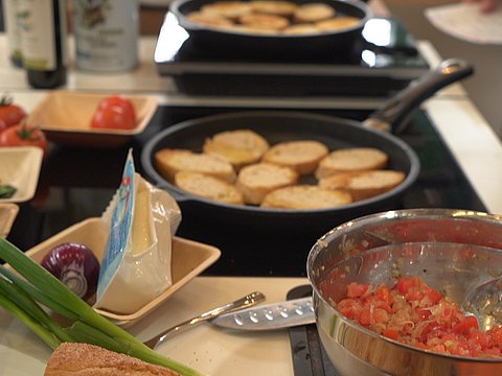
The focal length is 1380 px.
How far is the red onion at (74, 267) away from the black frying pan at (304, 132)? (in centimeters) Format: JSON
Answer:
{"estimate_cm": 47.0}
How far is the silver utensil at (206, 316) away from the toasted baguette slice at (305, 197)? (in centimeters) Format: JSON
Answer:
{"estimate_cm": 26.0}
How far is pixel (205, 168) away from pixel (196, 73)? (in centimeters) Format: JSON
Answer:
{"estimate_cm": 30.4}
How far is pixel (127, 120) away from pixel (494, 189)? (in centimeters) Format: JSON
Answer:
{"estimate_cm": 42.5}
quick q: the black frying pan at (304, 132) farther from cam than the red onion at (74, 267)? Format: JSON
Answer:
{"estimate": true}
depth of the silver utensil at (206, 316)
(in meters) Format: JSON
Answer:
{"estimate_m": 1.211}
